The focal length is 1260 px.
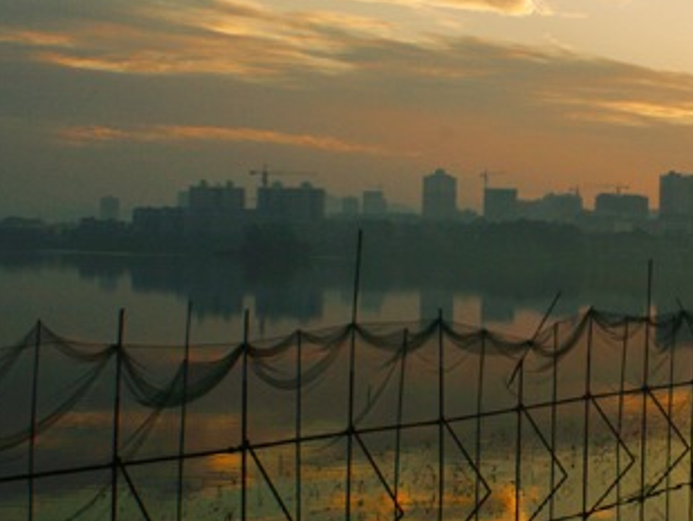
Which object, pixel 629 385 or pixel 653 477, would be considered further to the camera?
pixel 629 385

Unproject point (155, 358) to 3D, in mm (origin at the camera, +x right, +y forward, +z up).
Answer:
(-4816, 32965, -2511)

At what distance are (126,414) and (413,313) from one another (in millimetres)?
31269

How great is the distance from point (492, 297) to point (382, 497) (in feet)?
185

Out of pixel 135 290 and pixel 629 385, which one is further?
pixel 135 290

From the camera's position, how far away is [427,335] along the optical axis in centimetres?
1562

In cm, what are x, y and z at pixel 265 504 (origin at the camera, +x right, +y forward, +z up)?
(-107, 1728, -331)

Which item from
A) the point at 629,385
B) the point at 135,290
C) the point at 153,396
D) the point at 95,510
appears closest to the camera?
the point at 153,396

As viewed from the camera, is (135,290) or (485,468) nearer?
(485,468)

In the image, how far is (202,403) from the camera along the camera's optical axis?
87.3 ft

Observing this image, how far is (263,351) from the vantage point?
13682mm

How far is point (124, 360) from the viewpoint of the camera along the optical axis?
1274 centimetres

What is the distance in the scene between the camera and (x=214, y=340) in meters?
41.2

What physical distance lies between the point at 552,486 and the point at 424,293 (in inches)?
2366

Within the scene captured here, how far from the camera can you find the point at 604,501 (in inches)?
687

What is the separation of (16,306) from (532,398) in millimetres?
31543

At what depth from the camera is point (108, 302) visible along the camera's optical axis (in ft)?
198

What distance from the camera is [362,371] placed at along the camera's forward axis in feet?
106

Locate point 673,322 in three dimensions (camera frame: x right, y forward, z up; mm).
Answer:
(5442, 20445, -1031)

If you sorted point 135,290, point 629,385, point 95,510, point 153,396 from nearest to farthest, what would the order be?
point 153,396 → point 95,510 → point 629,385 → point 135,290

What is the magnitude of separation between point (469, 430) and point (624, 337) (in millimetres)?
5292

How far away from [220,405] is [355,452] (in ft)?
19.6

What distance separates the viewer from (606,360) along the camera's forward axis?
36747 mm
